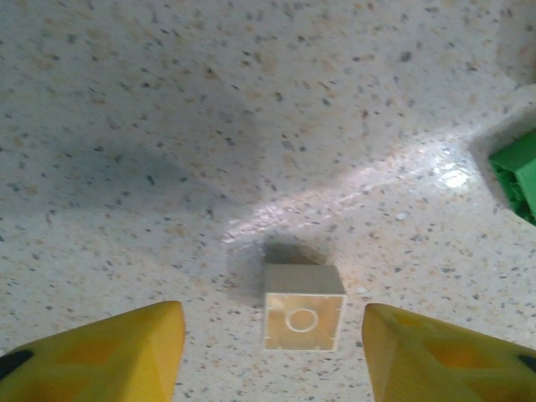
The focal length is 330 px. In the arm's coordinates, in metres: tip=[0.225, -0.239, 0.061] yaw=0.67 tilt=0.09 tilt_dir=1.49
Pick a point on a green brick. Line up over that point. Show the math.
Green brick: pixel (515, 176)
Where the gripper would land: (265, 233)
Gap right in the image ≈ 0.099 m
Gap up in the image ≈ 0.026 m
Image right, in the arm's axes = (cos(yaw), sin(yaw)) = (cos(0.67), sin(0.67)) = (0.784, 0.621)
Image up, in the arm's axes = (-sin(yaw), cos(yaw)) = (-0.621, 0.784)
Move = gap right × image right + gap up × image up = 0.099 × (0.784, 0.621) + 0.026 × (-0.621, 0.784) = (0.061, 0.082) m
Goal = tip + move = (0.225, -0.239) + (0.061, 0.082) = (0.286, -0.157) m
Distance to move = √(0.061² + 0.082²) = 0.102 m
Lined up before the move (within 0.02 m)? 0.102 ≥ 0.02, so no
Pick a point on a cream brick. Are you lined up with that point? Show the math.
Cream brick: pixel (303, 318)
Where the gripper would land: (265, 233)
Gap right in the image ≈ 0.014 m
Gap up in the image ≈ -0.029 m
Image right, in the arm's axes = (cos(yaw), sin(yaw)) = (cos(0.67), sin(0.67)) = (0.784, 0.621)
Image up, in the arm's axes = (-sin(yaw), cos(yaw)) = (-0.621, 0.784)
Move = gap right × image right + gap up × image up = 0.014 × (0.784, 0.621) + (-0.029) × (-0.621, 0.784) = (0.029, -0.014) m
Goal = tip + move = (0.225, -0.239) + (0.029, -0.014) = (0.254, -0.253) m
Distance to move = √(0.029² + (-0.014)²) = 0.032 m
Lined up (within 0.02 m)? 0.032 ≥ 0.02, so no
